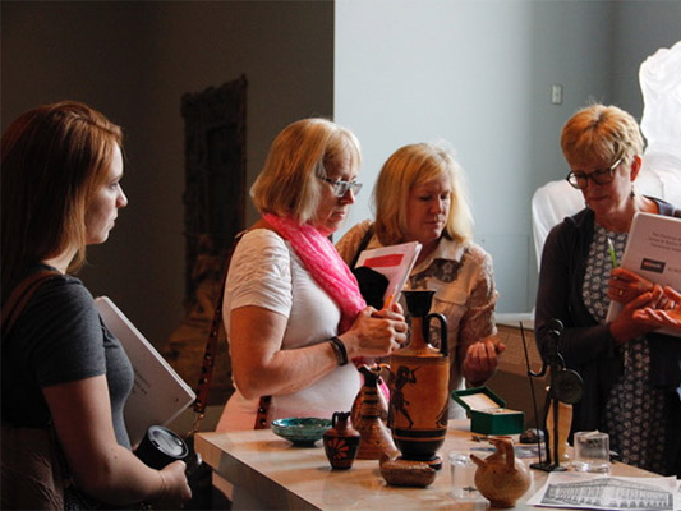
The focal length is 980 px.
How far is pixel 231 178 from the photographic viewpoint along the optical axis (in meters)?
7.50

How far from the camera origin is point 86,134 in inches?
66.2

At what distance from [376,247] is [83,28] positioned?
24.0ft

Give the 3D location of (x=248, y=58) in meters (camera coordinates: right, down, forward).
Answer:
(-0.64, -1.38, 6.91)

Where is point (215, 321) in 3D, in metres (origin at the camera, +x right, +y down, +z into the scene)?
(-0.31, 0.16, 2.43)

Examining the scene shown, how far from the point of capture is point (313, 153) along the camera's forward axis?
2.43m

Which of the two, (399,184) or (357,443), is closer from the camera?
(357,443)

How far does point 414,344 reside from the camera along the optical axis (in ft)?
6.64

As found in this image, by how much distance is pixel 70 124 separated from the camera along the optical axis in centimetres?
167

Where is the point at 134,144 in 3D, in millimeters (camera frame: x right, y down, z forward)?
(-2008, -1080, 9706)

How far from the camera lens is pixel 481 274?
294 cm

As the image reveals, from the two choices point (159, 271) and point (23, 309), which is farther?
point (159, 271)

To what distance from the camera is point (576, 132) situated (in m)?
2.64

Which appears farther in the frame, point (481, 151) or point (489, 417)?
point (481, 151)

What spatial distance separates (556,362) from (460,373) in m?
0.82

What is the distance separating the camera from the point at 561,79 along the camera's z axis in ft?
18.1

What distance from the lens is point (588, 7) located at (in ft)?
18.2

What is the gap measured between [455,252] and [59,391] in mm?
1628

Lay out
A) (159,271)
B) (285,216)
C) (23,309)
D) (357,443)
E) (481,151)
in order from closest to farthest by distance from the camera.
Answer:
1. (23,309)
2. (357,443)
3. (285,216)
4. (481,151)
5. (159,271)

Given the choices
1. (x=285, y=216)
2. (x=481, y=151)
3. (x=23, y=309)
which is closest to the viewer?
(x=23, y=309)

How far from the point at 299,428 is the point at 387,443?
218 mm

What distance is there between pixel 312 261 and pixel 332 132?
33 centimetres

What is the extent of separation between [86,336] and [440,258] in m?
1.56
